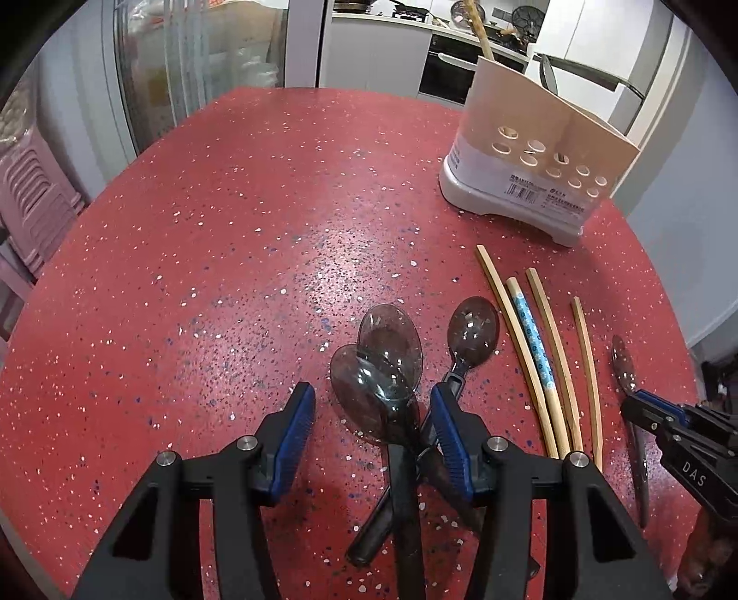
- Okay, the surface at x=370, y=135 versus the surface at x=315, y=556: which one's closer to the camera?
= surface at x=315, y=556
- Where along the depth axis is the red speckled table at x=230, y=254, counting from the camera? Report lengths in centimetres. Just the number.
= 21.8
- What distance is the surface at x=156, y=213 from the camera at? Report lengths in centimetres. Just the number.
= 23.5
- I need to know: is the surface at x=318, y=183 over 20 cm from the camera? Return a boolean.
= true
- Report the depth value at the surface at x=241, y=207. Report lengths in centimetres. Just the number.
= 25.0
- How far away from the viewer does the surface at x=205, y=529 sit? Report lengths in centimetres. Just the number.
= 11.4
- How far is the surface at x=336, y=234 from me, looking through this camera? Report lengths in centimetres. Just the number.
= 24.5
